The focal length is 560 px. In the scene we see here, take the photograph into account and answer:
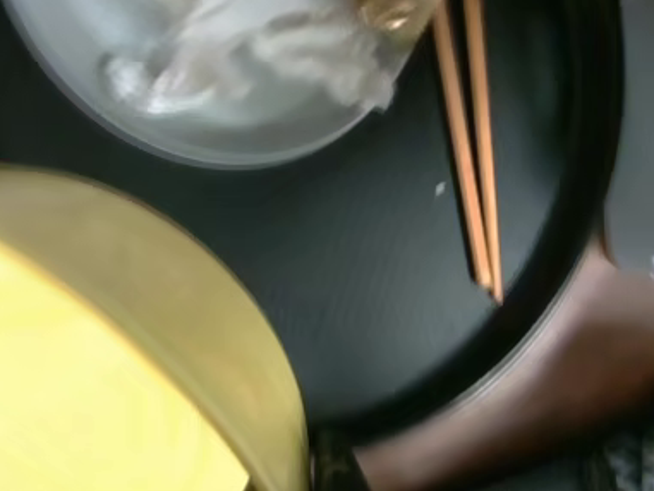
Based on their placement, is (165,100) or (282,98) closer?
(165,100)

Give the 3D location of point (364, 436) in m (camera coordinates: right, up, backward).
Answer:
(0.021, -0.106, -0.307)

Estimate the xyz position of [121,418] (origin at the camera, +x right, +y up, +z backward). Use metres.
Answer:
(-0.043, -0.036, -0.113)

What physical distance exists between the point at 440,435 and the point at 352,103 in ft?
0.69

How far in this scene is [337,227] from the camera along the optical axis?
29.6 cm

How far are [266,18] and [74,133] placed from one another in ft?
0.32

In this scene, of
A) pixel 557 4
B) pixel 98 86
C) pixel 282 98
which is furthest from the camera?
pixel 557 4

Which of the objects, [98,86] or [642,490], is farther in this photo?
[642,490]

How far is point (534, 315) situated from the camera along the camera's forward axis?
0.34 m

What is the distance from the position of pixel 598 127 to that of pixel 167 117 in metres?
0.25

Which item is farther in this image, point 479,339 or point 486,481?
point 486,481

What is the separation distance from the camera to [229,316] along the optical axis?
9.1 centimetres

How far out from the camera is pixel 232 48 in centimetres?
25.8

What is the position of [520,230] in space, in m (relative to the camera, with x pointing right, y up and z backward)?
(0.117, 0.009, -0.342)

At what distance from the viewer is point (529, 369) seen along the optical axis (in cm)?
36.7

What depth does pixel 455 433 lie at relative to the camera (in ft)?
1.15

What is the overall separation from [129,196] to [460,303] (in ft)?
0.64

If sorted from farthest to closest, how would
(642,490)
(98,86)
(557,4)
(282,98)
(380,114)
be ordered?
1. (642,490)
2. (557,4)
3. (380,114)
4. (282,98)
5. (98,86)

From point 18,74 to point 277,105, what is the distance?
0.11m

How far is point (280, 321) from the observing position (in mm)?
291

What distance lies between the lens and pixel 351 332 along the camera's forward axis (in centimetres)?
30.8

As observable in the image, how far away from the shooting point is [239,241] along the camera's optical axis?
277 mm

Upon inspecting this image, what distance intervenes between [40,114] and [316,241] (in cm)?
14.1
